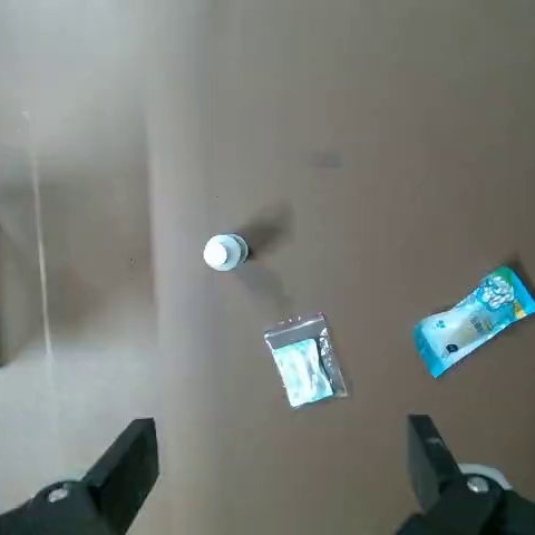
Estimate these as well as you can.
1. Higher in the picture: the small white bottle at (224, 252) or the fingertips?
In the picture, the small white bottle at (224, 252) appears higher than the fingertips.
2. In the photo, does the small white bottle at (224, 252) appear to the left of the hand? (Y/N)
Y
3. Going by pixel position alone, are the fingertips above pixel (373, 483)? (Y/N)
Y.
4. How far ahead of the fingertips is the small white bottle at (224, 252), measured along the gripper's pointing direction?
37.3 centimetres or so.
